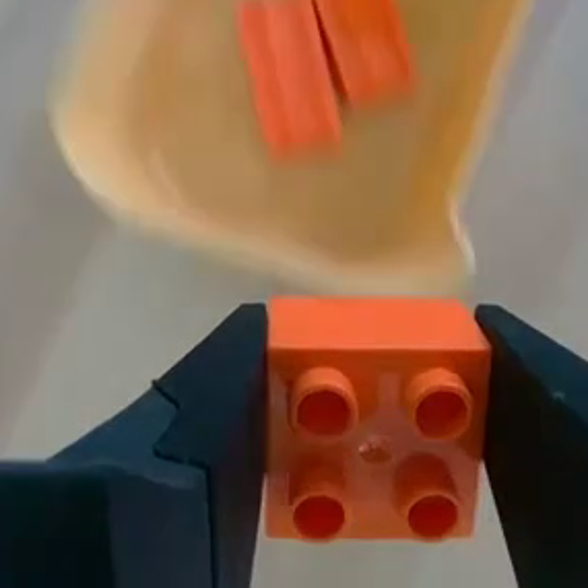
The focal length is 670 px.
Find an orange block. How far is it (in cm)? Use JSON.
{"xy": [376, 360], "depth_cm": 9.1}
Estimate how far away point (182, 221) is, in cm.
23.0
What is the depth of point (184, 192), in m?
0.282
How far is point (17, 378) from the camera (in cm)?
28.3
